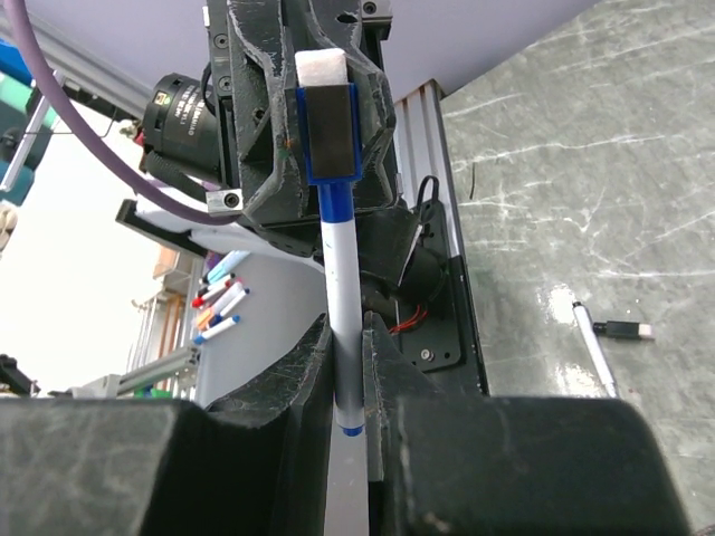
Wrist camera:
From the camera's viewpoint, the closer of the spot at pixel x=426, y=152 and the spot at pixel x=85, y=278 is the spot at pixel x=426, y=152.
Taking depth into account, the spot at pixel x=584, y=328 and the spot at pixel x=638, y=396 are 62mm apart.
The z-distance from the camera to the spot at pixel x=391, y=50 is 565mm.
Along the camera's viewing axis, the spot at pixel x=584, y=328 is 360mm out.
